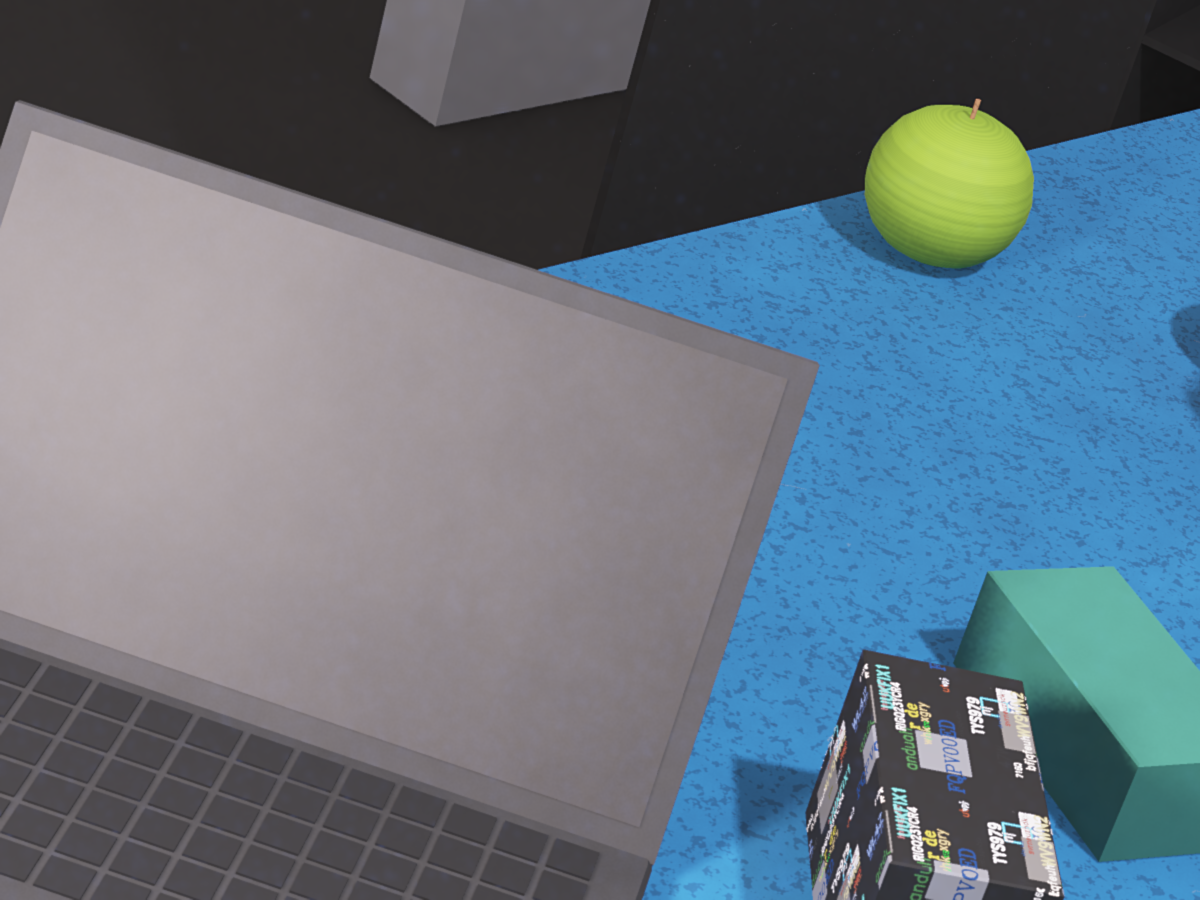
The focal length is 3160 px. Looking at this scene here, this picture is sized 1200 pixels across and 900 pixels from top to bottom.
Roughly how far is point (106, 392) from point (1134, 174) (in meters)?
0.78

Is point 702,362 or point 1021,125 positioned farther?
point 1021,125

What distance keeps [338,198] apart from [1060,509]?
2.03 metres

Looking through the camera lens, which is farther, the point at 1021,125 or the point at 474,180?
the point at 474,180

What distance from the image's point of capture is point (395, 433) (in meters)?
1.12

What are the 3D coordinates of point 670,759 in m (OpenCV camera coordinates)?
(0.025, 0.109, 1.109)

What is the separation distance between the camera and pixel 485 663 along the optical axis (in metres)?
1.11

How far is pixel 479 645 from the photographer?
43.86 inches

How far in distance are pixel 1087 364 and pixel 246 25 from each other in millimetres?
2266

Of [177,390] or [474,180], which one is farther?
[474,180]

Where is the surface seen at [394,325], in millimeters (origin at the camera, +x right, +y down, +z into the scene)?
(-73, -44, 1116)

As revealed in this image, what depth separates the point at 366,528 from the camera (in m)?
1.12

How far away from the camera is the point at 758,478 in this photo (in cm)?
110.7

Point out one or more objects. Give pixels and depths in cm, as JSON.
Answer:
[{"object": "block", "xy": [1098, 704], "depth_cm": 119.5}]

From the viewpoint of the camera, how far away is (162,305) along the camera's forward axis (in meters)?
1.12

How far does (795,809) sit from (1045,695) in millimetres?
117

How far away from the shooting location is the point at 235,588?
112.0 centimetres

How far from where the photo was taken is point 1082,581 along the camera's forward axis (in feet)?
4.16
